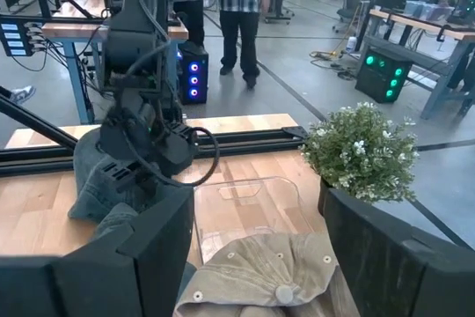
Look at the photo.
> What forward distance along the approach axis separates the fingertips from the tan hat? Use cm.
11.7 centimetres
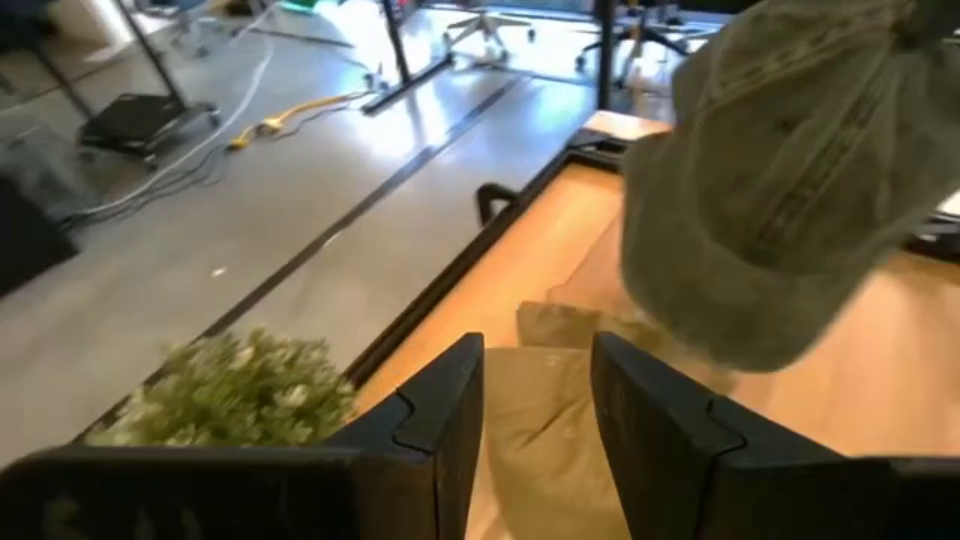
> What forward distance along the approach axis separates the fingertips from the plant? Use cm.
19.9 centimetres
